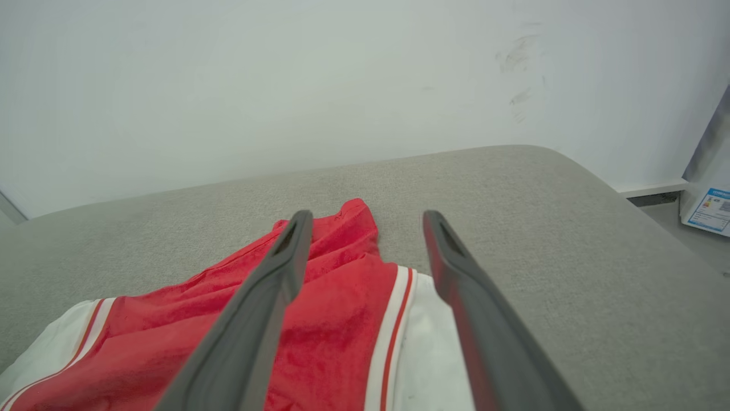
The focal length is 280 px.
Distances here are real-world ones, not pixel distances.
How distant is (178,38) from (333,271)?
589 millimetres

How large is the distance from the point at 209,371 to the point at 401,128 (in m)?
0.628

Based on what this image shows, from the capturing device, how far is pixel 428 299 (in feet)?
0.702

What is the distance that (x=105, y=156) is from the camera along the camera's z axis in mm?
660

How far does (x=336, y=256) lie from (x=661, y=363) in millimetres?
262

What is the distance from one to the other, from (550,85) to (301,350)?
693 mm

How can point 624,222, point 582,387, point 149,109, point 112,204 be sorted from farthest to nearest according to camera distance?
point 149,109
point 112,204
point 624,222
point 582,387

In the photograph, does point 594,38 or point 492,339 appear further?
point 594,38

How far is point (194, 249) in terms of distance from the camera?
1.121 ft

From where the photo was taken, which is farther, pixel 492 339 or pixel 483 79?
pixel 483 79

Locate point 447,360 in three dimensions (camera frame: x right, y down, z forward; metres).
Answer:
(0.058, 0.110, 0.190)

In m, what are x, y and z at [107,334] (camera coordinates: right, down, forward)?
(-0.237, 0.123, 0.244)

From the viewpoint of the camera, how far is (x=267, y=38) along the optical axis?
1.750 feet

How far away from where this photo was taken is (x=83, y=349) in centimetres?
23.5

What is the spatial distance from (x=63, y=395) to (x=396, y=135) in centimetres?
62.3

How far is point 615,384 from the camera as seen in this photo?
0.597 ft

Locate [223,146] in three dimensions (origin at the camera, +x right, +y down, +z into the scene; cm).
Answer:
(-33.1, -13.0, 65.4)

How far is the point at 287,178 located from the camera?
479 mm

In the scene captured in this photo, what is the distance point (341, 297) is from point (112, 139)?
2.493ft

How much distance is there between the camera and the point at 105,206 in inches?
19.95

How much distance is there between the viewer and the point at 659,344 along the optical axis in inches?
7.73

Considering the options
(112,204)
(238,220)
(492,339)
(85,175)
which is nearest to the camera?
(492,339)

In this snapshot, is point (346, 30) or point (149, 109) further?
point (149, 109)
